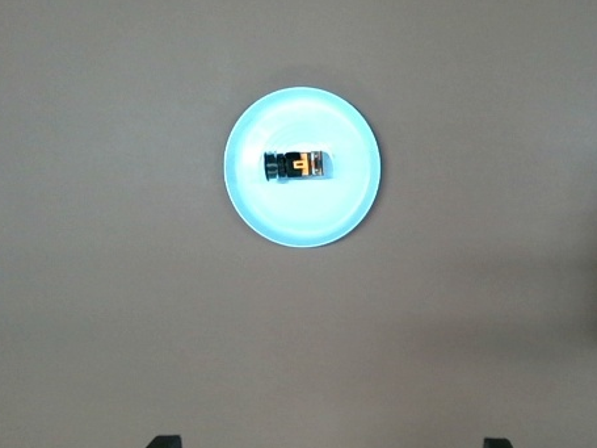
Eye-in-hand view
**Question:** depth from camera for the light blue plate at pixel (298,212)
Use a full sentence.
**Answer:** Relative to the camera, the light blue plate at pixel (298,212) sits at a depth of 615 mm.

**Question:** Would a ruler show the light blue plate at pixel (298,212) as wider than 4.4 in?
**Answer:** Yes.

